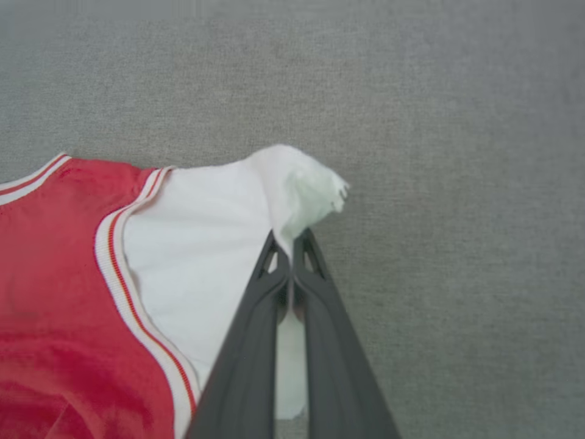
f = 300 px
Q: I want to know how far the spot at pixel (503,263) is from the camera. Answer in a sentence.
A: Seen from the camera, the spot at pixel (503,263) lies at a depth of 15.9 centimetres.
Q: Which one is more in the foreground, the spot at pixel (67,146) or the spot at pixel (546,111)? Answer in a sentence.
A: Of the spot at pixel (67,146) and the spot at pixel (546,111), the shallower in depth is the spot at pixel (546,111).
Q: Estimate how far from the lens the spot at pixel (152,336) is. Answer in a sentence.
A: The camera is separated from the spot at pixel (152,336) by 16.4 centimetres.
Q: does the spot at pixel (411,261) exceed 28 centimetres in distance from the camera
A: nope
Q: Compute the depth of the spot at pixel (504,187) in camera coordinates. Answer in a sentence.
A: The range from the camera to the spot at pixel (504,187) is 16.9 centimetres.
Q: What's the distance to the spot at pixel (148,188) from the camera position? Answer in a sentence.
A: The distance between the camera and the spot at pixel (148,188) comes out to 18.4 centimetres.
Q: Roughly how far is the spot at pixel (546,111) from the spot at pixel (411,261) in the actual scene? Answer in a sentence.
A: A string stretched from the spot at pixel (546,111) to the spot at pixel (411,261) would measure 12.8 centimetres.
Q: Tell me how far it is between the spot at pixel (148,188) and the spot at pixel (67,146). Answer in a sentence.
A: The segment joining the spot at pixel (148,188) and the spot at pixel (67,146) has a length of 8.3 centimetres.
